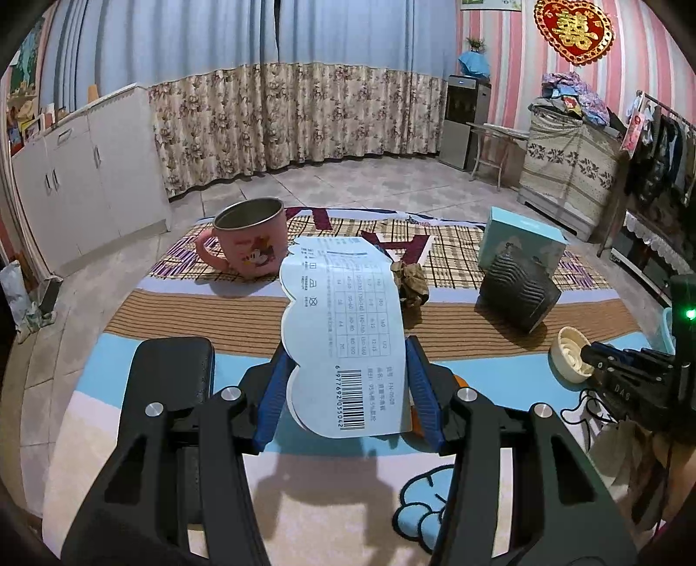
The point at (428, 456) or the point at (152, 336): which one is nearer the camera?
point at (428, 456)
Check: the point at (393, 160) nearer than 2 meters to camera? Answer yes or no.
no
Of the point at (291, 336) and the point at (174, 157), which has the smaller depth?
point at (291, 336)
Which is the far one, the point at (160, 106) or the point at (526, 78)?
point at (526, 78)
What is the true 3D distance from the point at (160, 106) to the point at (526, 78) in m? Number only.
3.17
